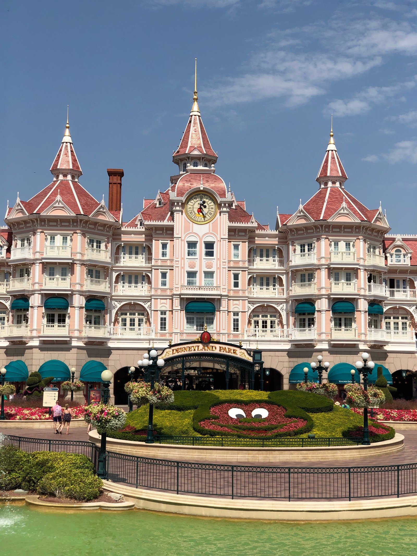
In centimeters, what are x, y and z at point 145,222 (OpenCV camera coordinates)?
(-577, -505, 5969)

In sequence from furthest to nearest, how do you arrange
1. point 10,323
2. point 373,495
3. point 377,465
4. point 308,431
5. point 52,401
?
1. point 10,323
2. point 52,401
3. point 308,431
4. point 377,465
5. point 373,495

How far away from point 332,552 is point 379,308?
143 feet

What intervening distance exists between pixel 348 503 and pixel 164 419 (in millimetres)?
14937

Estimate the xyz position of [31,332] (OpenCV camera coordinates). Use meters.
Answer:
(-15.08, 4.63, 55.81)

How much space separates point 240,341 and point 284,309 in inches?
259

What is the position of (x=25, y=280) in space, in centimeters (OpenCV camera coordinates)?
(-1599, 25, 5722)

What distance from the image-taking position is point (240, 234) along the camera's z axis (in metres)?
60.9

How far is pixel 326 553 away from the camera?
17578 mm

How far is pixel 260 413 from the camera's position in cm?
3462

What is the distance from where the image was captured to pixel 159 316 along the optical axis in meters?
59.3

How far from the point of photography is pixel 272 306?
61281mm

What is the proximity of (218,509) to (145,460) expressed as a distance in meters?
4.71

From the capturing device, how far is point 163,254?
60.3 m

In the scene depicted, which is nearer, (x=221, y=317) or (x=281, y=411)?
(x=281, y=411)

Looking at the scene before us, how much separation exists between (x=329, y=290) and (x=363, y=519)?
126 ft

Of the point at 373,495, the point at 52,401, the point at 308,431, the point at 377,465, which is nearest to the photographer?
the point at 373,495

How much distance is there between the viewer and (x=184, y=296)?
5828 centimetres

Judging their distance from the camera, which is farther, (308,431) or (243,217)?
(243,217)

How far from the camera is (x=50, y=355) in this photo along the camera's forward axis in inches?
2174

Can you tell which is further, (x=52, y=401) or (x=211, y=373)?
(x=211, y=373)

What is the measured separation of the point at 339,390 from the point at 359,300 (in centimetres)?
839

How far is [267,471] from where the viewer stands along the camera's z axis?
2273cm
